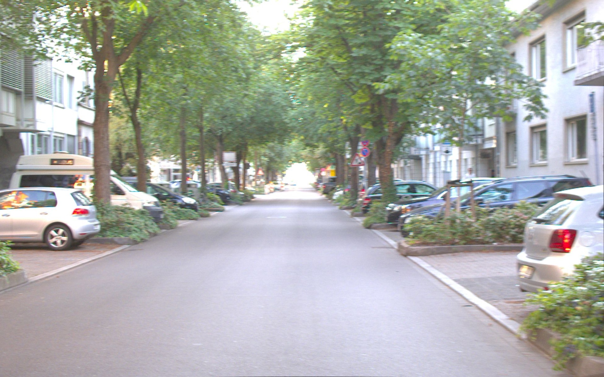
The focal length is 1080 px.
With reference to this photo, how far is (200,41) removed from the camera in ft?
111

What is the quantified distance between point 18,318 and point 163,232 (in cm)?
1898

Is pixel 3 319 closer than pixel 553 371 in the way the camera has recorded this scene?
No

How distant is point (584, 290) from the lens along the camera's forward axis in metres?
9.01

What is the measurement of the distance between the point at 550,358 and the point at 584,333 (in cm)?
69

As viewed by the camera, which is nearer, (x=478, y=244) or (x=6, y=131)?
(x=478, y=244)

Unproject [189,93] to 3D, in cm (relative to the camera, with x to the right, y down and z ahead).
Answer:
(-415, -339, 4039)

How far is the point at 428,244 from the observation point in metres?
22.4

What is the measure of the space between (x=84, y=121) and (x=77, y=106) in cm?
153

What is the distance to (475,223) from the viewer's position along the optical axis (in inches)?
866

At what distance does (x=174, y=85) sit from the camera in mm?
40549

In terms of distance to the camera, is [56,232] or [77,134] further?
[77,134]

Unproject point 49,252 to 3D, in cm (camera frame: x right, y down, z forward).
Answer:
(-576, 155, 2482)

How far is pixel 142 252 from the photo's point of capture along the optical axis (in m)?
25.0

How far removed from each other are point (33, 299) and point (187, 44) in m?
20.3

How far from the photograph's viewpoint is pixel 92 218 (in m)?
25.4

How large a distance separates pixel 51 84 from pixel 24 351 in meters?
32.2

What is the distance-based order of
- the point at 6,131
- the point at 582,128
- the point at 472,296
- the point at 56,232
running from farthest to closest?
the point at 6,131 > the point at 582,128 > the point at 56,232 > the point at 472,296

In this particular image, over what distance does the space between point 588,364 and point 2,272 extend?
10071 millimetres

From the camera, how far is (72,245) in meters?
25.3

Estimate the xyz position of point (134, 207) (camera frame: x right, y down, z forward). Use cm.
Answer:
(-475, 66, 3087)

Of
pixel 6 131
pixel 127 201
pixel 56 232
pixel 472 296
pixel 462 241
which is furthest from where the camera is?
pixel 6 131

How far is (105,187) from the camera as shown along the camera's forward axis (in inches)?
1170
